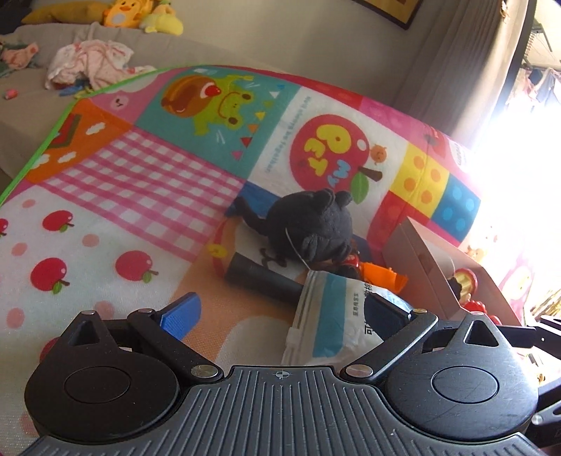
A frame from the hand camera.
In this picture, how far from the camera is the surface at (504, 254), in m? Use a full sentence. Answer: The surface at (504, 254) lies at roughly 0.428 m from the camera.
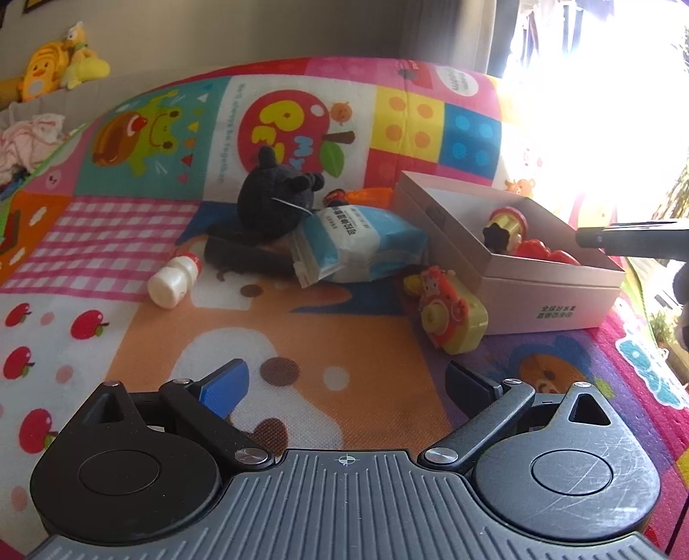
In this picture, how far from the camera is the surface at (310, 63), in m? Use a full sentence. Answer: The surface at (310, 63) lies at roughly 0.382 m from the camera.
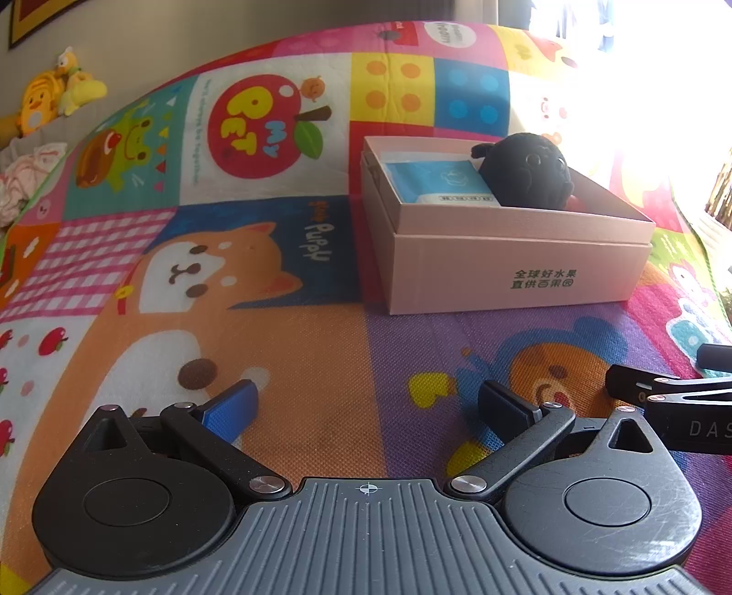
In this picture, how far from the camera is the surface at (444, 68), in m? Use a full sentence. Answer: The surface at (444, 68) lies at roughly 0.340 m from the camera.
